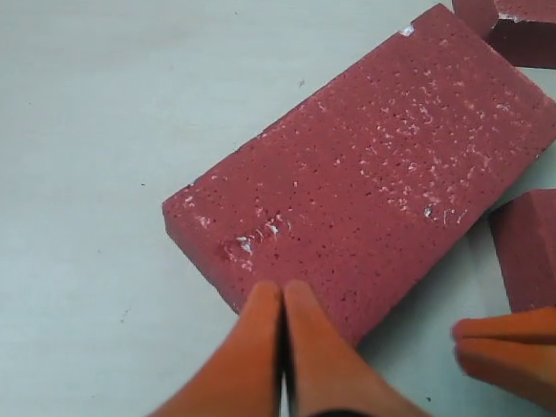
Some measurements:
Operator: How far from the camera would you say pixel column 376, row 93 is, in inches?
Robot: 11.0
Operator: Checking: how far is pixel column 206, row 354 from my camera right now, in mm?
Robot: 271
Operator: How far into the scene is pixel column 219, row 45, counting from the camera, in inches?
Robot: 13.7
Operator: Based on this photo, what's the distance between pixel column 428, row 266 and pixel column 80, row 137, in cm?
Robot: 22.7
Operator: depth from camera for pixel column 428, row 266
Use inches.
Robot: 9.7
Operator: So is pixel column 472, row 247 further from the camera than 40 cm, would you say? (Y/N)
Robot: N
